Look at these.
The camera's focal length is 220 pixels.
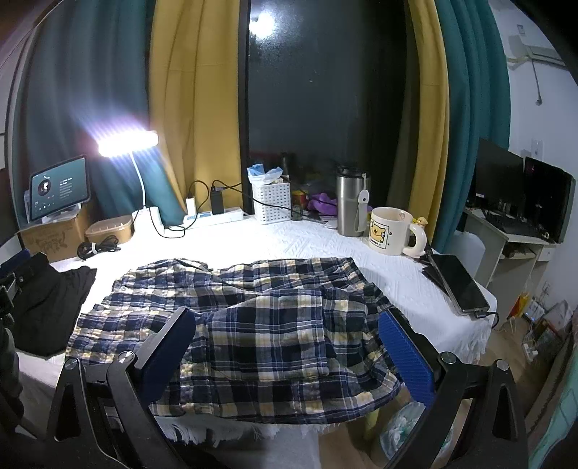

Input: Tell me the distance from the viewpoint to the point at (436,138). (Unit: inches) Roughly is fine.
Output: 21
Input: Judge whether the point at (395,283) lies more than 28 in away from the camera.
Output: no
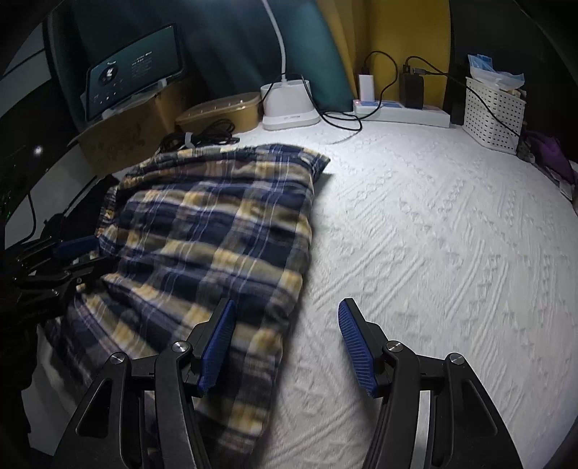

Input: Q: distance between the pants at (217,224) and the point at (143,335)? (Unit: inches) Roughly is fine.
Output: 4
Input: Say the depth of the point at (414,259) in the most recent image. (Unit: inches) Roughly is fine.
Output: 6
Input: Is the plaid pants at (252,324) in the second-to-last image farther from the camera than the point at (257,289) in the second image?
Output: yes
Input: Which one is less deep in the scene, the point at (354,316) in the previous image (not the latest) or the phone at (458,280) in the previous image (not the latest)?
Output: point at (354,316) in the previous image (not the latest)
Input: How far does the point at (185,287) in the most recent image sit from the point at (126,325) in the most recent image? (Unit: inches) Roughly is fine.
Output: 2
